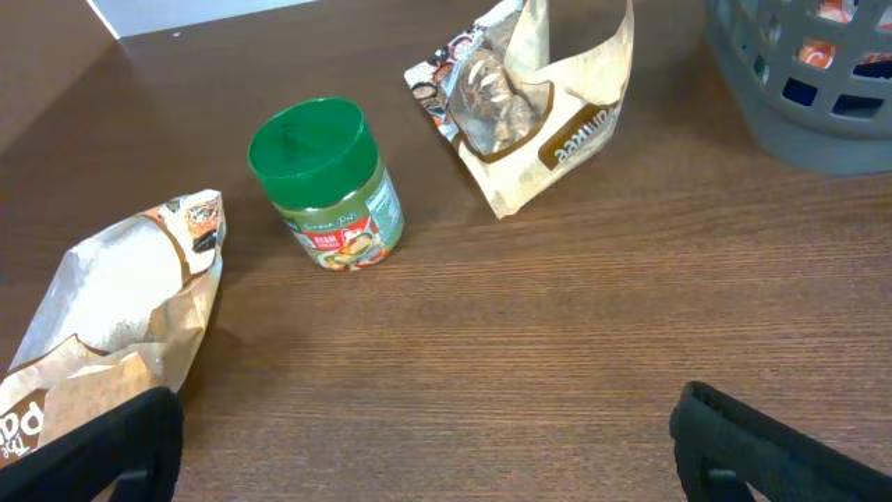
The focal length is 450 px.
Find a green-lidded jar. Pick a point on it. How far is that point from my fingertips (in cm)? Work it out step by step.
Where the fingertips would meet: pixel (442, 412), depth ~ 9.5 cm
Green-lidded jar: pixel (314, 159), depth ~ 22.9 cm
Forward = object depth - fingertip depth = 22.9 - 9.5 = 13.4 cm
Right of the fingertips ~ -6.6 cm
Down from the fingertips ~ -8.1 cm
Total distance = sqrt(forward**2 + right**2 + down**2) = sqrt(13.4**2 + (-6.6)**2 + (-8.1)**2) = 17.0 cm
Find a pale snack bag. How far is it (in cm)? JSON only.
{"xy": [524, 112], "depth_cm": 29.5}
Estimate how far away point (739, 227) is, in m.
0.251
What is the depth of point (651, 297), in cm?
23.6
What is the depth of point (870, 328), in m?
0.206
